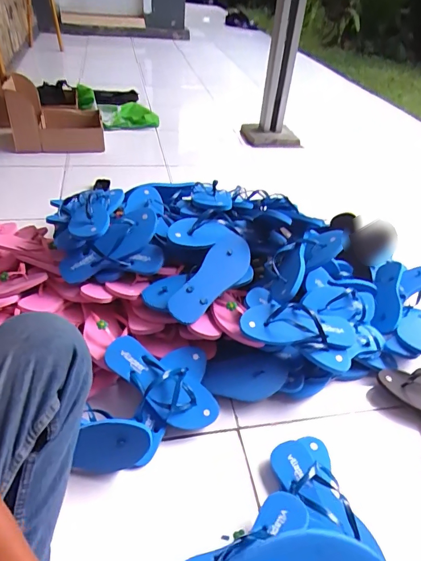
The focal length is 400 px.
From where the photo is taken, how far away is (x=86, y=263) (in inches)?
33.86

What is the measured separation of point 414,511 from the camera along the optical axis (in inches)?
27.83

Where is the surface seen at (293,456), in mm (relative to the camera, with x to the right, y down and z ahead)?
(147, 311, 702)

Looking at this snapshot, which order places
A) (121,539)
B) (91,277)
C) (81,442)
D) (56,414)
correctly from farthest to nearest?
(91,277) > (121,539) > (81,442) > (56,414)

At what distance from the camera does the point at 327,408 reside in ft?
2.814

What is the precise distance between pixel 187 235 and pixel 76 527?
604 mm

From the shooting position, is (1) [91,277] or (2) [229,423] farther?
(1) [91,277]

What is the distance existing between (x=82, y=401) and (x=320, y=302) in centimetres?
58.5

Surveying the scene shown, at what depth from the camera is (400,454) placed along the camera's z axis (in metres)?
0.757

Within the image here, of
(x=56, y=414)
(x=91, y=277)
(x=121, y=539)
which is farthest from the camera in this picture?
(x=91, y=277)

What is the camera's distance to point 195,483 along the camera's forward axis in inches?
30.23

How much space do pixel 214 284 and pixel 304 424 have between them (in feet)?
1.110

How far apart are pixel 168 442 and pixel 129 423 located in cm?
14.3

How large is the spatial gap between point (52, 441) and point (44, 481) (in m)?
0.051

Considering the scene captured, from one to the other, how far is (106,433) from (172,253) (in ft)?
1.303

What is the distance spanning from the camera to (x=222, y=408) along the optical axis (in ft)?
2.619

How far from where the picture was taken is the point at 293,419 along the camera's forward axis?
0.810 meters

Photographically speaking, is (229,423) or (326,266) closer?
(229,423)

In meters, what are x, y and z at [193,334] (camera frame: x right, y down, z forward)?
(-0.035, 0.108, 0.792)

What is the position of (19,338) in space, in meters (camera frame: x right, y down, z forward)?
(-0.204, 0.062, 0.423)

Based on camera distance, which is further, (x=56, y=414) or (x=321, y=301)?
(x=321, y=301)

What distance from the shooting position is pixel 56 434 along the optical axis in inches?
17.32

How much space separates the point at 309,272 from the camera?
88.6 cm
